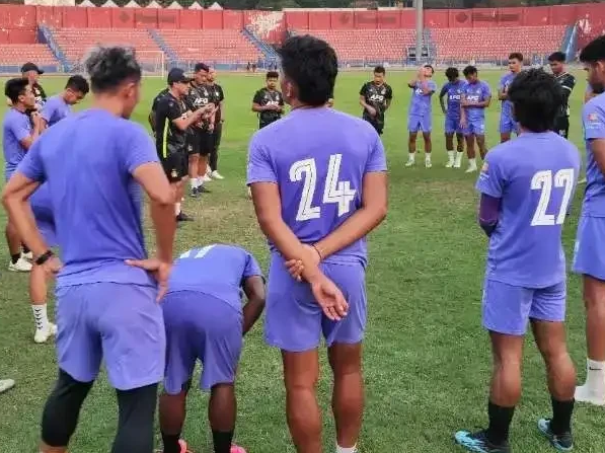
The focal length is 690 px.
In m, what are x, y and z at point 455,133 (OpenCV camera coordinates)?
(2.69, -1.67, 12.49)

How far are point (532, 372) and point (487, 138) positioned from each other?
12.1 m

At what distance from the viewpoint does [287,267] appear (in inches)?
117

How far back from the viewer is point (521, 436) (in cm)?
401

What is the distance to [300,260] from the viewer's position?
9.44 ft

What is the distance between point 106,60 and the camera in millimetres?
2746

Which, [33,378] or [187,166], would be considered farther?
[187,166]

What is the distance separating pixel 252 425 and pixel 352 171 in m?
1.77

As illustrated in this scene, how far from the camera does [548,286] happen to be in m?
3.60

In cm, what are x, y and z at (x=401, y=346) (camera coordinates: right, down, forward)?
(69, 84, 512)

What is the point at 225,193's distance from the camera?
10.5m

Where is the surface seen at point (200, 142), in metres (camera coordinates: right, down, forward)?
(-1.54, -1.27, 10.24)

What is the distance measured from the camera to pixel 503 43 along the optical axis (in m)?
57.3

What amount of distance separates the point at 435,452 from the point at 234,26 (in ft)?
191

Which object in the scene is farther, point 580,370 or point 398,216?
point 398,216

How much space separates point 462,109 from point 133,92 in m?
9.96

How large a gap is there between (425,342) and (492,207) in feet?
6.14

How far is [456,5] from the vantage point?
78.7 metres

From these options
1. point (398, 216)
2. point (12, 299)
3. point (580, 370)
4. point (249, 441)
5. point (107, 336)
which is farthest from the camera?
point (398, 216)

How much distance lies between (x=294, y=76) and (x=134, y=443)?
5.41 ft

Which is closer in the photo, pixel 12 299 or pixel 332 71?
pixel 332 71

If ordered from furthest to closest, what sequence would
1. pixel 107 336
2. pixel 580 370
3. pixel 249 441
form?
pixel 580 370 → pixel 249 441 → pixel 107 336

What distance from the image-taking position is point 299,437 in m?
3.21
